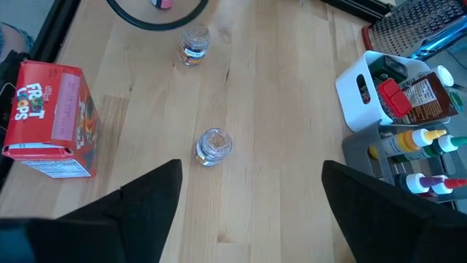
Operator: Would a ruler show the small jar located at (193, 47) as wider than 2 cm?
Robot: Yes
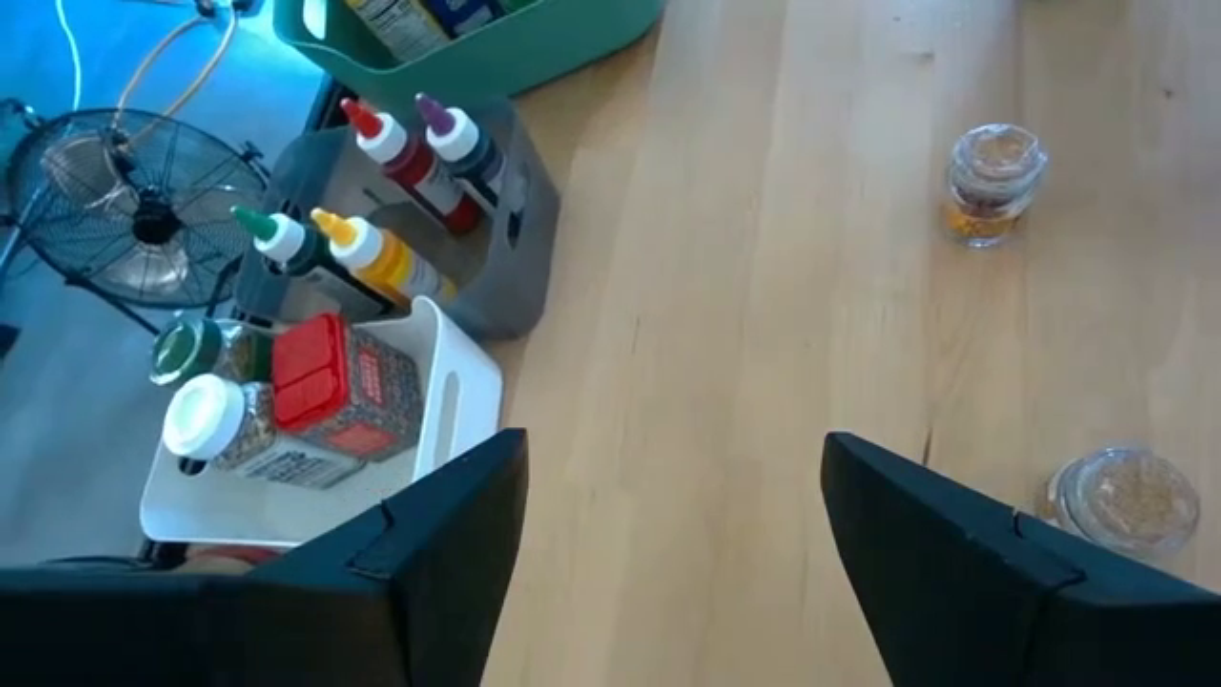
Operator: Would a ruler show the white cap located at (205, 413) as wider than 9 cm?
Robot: No
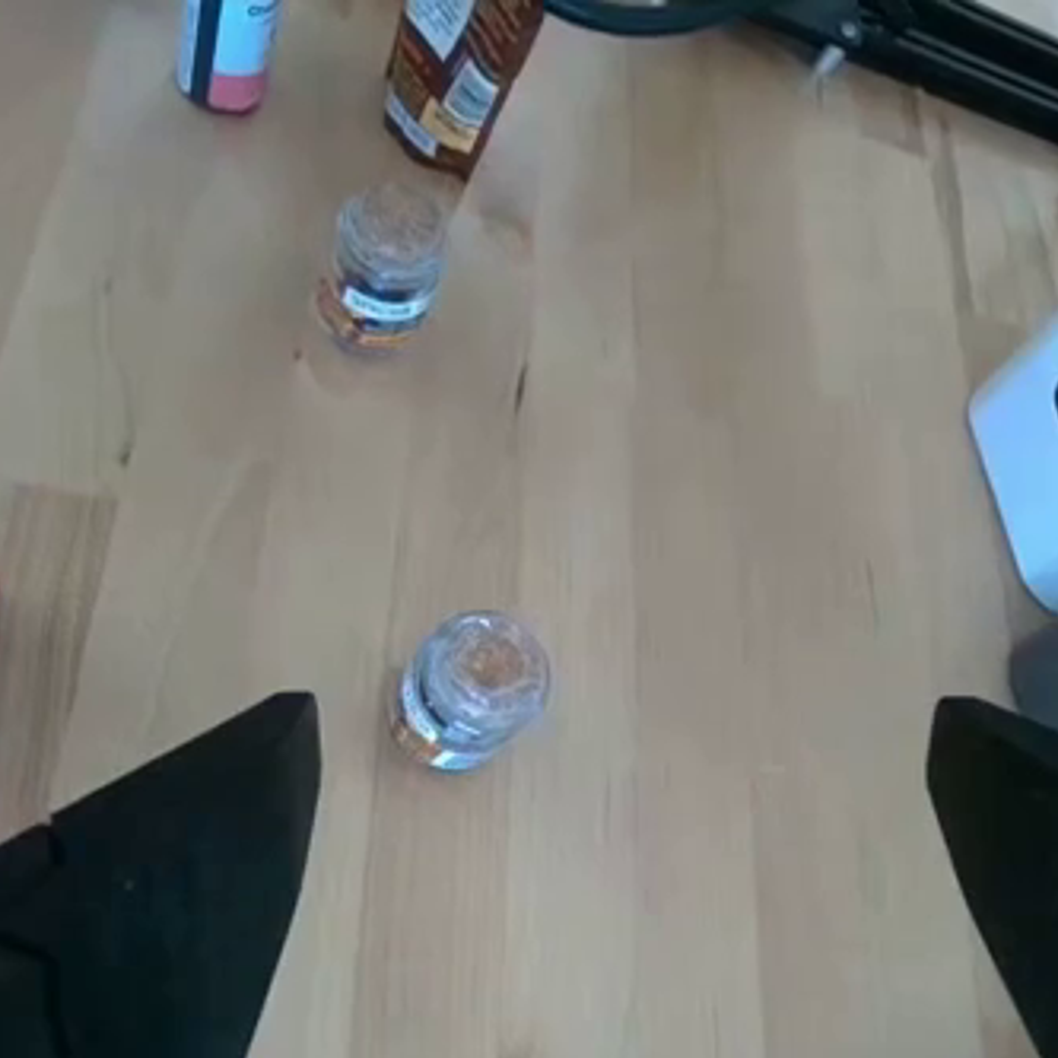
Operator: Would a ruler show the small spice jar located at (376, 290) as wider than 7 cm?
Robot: No
